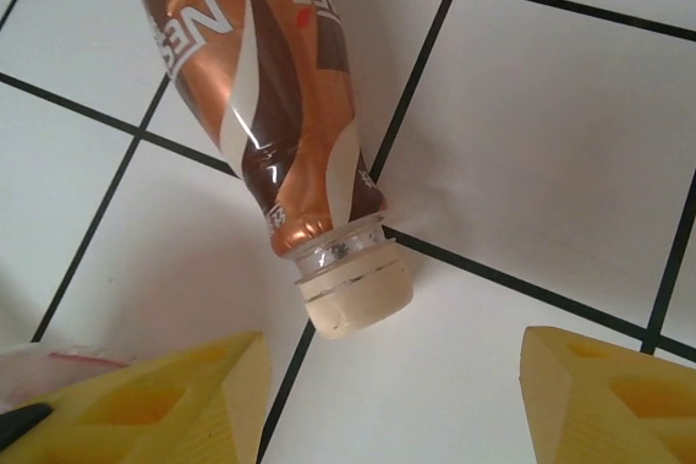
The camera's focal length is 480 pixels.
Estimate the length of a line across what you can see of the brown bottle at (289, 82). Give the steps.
True size ≈ 4.9 cm
Edge pixels: (196, 118), (347, 61)
Size in the image = √((347 - 196)² + (118 - 61)²) = 161 px
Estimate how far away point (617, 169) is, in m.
0.157
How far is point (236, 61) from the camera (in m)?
0.132
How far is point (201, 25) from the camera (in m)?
0.133
